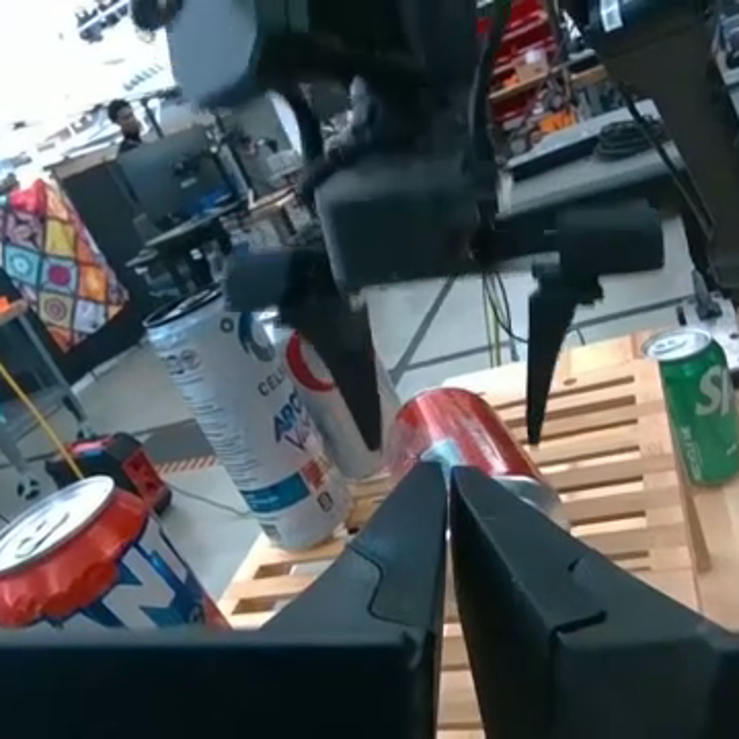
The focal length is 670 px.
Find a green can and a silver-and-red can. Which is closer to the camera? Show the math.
Green can: pixel (682, 347), depth ≈ 51.4 cm
Silver-and-red can: pixel (450, 432), depth ≈ 31.0 cm
Depths: 31.0 < 51.4
Closer to the camera: silver-and-red can
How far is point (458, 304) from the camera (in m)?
3.684
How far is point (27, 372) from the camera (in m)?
3.976
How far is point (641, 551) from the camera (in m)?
0.287
